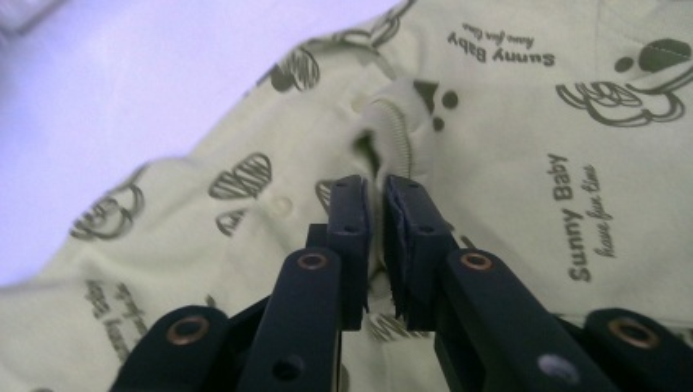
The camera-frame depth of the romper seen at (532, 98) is 0.150 m.
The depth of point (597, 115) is 0.144 m.
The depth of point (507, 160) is 0.146 m.
